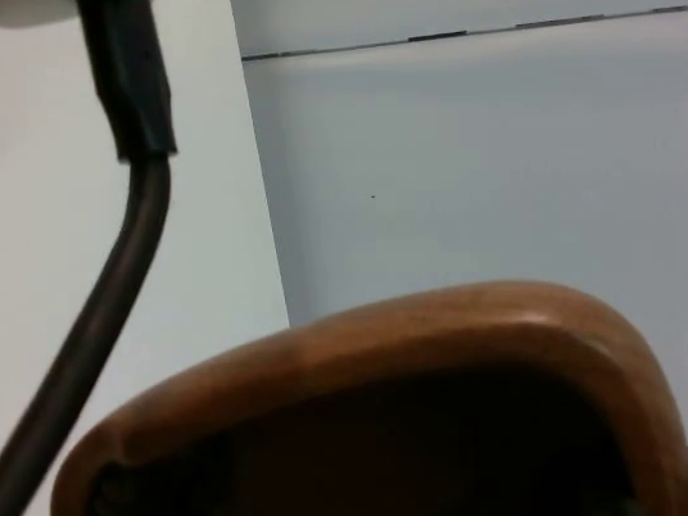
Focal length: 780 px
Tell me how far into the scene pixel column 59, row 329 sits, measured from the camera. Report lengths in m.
0.426m
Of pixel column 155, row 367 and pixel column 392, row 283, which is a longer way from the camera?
pixel column 392, row 283
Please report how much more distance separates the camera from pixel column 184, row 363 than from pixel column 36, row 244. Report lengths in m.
0.112m
